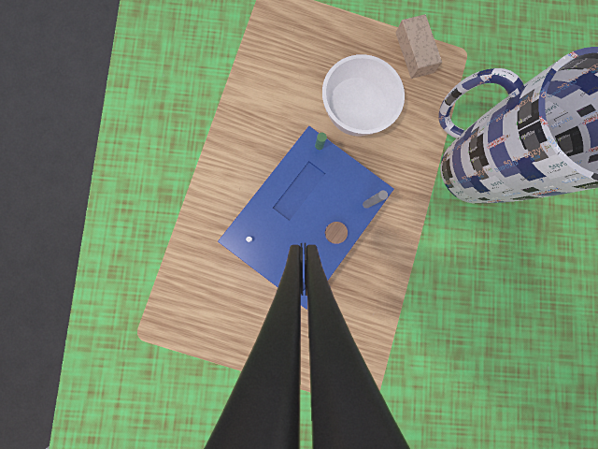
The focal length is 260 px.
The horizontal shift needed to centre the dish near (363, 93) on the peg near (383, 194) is 12 cm.
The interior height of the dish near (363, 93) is 2 cm.
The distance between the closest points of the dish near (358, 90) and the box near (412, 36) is 3 cm.
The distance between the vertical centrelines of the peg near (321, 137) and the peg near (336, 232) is 9 cm.
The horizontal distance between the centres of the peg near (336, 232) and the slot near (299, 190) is 5 cm.
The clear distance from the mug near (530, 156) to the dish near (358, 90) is 3 cm.
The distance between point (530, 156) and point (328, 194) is 15 cm.
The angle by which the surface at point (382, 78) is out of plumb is 19°.
